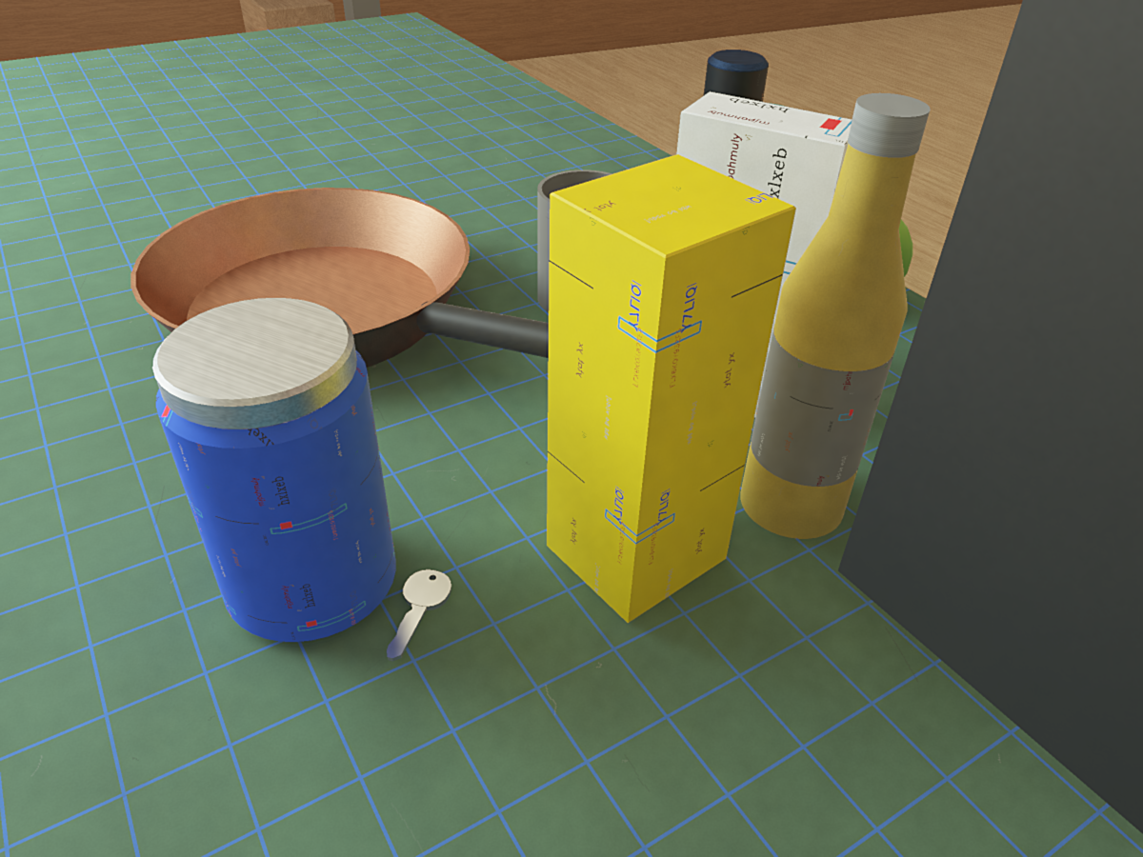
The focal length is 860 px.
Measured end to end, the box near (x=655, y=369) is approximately 217 mm.
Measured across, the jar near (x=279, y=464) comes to 83 mm.
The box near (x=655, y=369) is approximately 98 mm in width.
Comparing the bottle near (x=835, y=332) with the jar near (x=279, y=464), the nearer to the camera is the jar.
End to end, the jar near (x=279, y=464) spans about 162 mm.
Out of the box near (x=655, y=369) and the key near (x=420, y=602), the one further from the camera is the key.
